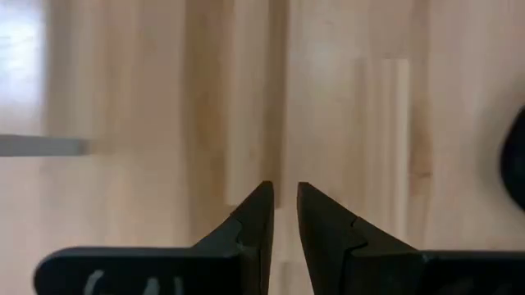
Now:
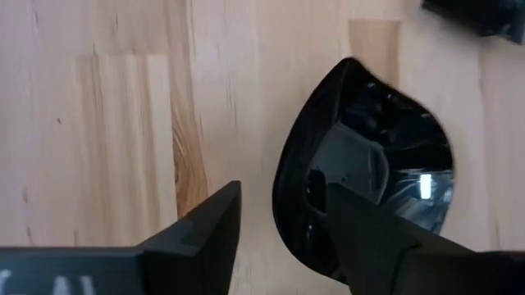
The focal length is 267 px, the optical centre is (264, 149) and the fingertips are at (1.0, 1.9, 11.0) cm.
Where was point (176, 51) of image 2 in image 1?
[416, 53]
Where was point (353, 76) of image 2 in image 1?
out of view
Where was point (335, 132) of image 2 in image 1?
out of view
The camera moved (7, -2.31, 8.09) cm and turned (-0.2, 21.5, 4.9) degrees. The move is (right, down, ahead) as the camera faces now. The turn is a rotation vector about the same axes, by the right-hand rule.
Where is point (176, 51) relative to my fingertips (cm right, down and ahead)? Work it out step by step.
In image 1: (416, 53)
Lens distortion: small
Corrected for the turn = (416, 53) rotated by (0.2, -21.5, -4.9) degrees = (295, 56)
Parallax in x = 295 - 176 = 119 px
Pixels from centre = 295 - 264 = 31 px
Depth = (focal length · move right - pixels from centre · move ahead) / parallax = (267 · 7 - 31 · 8.09) / 119 = (1869 - 250.79) / 119 = 1618.21 / 119 = 13.6 cm
Right of the camera = (x - centre x) · depth / focal length = (176 - 264) · 13.6 / 267 = -4.5 cm
Down from the camera = (y - centre y) · depth / focal length = (51 - 149) · 13.6 / 267 = -5.0 cm
From the fingertips = (right, down, depth) - fingertips = (-4.5, -5.0, 13.6) - (1.0, 1.9, 11.0) = (-5.5, -6.9, 2.6) cm
If I closed now, would that point be between the fingertips? no
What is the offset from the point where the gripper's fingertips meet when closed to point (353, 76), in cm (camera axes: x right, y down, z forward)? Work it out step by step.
In image 1: out of view, so can't triangulate
Depth ≈ 11.7 cm
Right of the camera = (x - centre x) · depth / focal length = (353 - 264) · 11.7 / 267 = 3.9 cm
Down from the camera = (y - centre y) · depth / focal length = (76 - 149) · 11.7 / 267 = -3.2 cm
From the fingertips = (right, down, depth) - fingertips = (3.9, -3.2, 11.7) - (1.0, 1.9, 11.0) = (2.9, -5.1, 0.7) cm
If I closed now, would that point be between the fingertips? no
